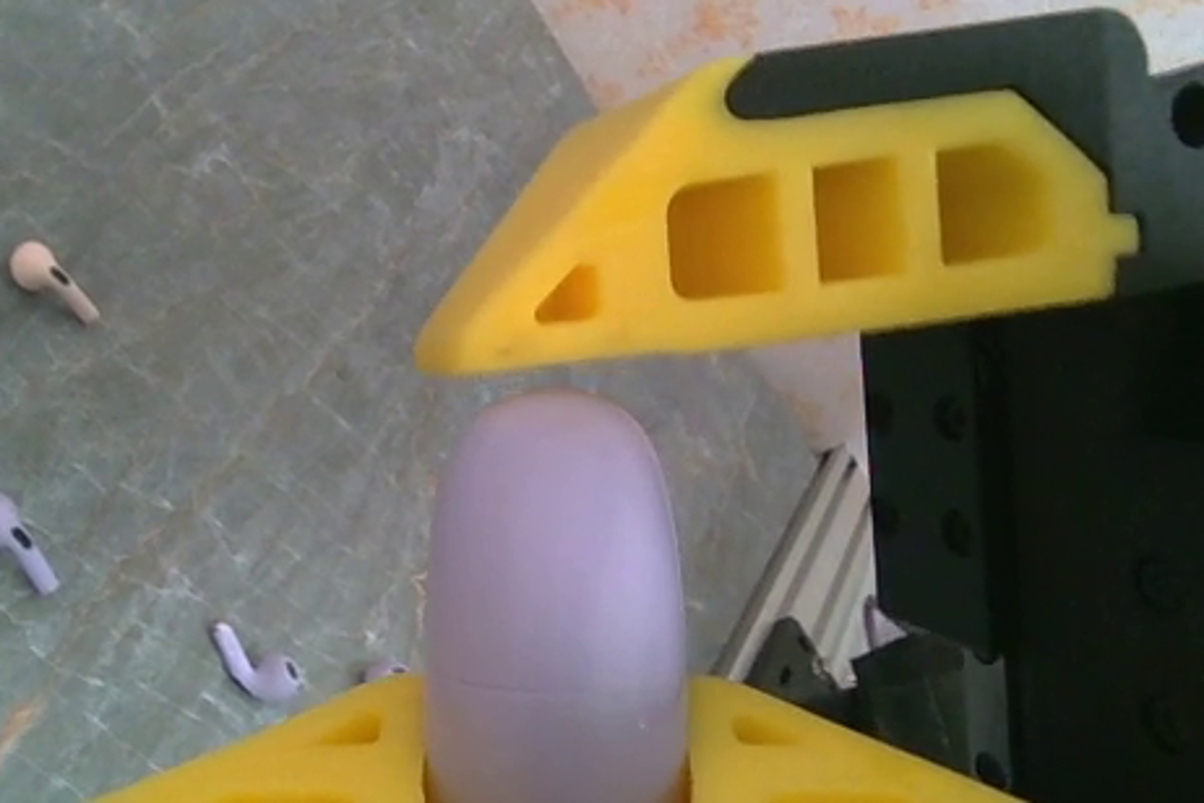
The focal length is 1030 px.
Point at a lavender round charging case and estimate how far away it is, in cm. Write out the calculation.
Position in the image: (551, 587)
Edge pixels: (423, 680), (686, 680)
Size in the image = 686 - 423 = 263 px
Real size ≈ 1.9 cm
Depth = focal length * real size / size in the image = 1030 * 1.9 / 263 = 7.4 cm
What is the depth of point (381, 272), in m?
0.471
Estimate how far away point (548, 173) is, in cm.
10.6
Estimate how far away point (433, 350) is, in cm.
9.5
